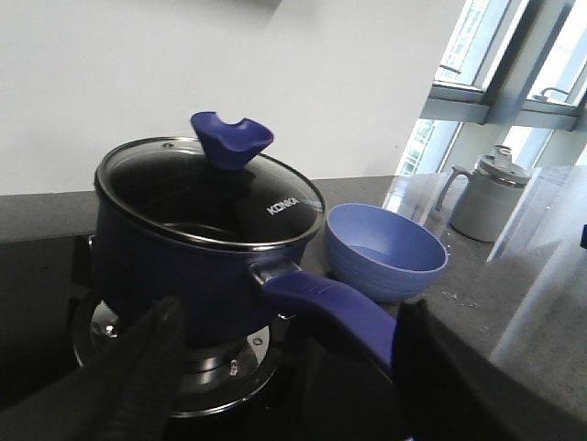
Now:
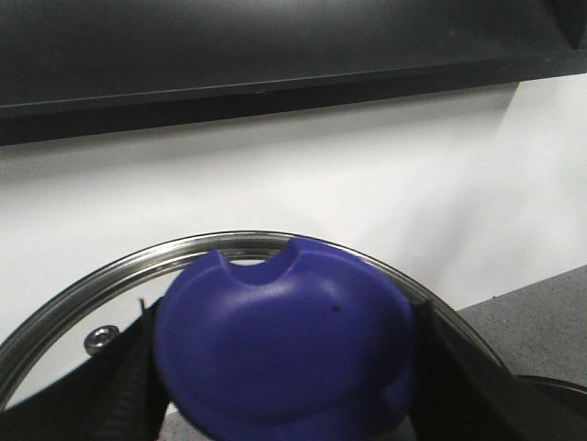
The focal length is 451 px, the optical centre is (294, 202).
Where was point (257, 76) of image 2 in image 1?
out of view
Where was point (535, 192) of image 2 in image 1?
[290, 94]
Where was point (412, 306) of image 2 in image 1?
on the gripper
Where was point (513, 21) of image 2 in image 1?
out of view
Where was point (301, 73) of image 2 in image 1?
out of view
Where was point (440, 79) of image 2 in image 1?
out of view
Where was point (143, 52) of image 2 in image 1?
out of view
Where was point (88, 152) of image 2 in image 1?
out of view
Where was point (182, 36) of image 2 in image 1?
out of view
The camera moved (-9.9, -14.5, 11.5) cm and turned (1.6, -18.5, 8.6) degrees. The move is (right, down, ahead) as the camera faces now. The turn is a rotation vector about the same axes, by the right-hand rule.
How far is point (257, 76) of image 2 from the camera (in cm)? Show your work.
Same point in image 1: out of view, so can't triangulate
Depth ≈ 28.0 cm
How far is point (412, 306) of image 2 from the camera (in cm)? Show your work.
Same point in image 1: it moves with the camera, so can't triangulate
Depth ≈ 10.6 cm
